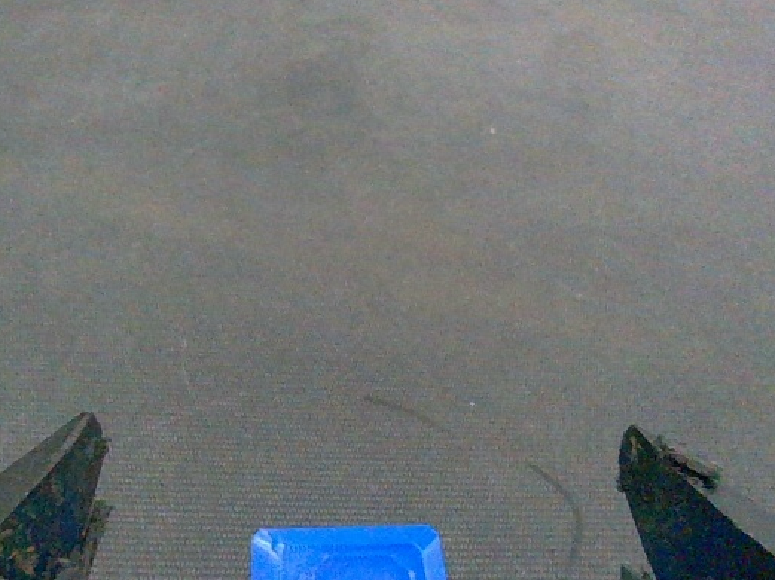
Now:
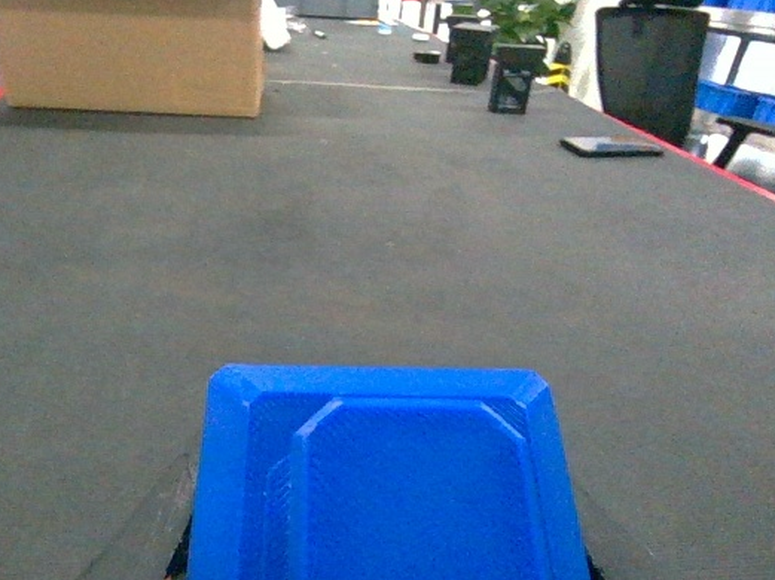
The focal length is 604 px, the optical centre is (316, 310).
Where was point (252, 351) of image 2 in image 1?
[250, 351]
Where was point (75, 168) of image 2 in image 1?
out of view
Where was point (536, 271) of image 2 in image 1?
[731, 194]
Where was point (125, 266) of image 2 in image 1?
[59, 156]
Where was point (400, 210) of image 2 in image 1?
[504, 68]
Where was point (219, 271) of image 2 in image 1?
[211, 171]
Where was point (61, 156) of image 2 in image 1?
out of view
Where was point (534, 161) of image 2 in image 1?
out of view
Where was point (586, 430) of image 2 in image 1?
out of view
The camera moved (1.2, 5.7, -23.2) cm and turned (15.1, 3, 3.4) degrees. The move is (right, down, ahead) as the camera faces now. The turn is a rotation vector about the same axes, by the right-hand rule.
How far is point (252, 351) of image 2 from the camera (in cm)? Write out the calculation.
Same point in image 1: (250, 351)
Lens distortion: small
Without the rotation = (250, 351) rotated by (-15.1, -3, -3.4) degrees = (221, 524)
Shift in y = 524 − 351 = 173 px
Pixels from centre = 524 − 310 = 214 px
Depth = (focal length × move down − pixels from centre × move ahead) ÷ shift = (604 × 5.7 − 214 × (-23.2)) ÷ 173 = (3442.8 − (-4964.8)) ÷ 173 = 8407.6 ÷ 173 = 48.6 cm
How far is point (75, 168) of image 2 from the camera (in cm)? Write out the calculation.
Same point in image 1: out of view, so can't triangulate
Depth by eye ≈ 83.4 cm
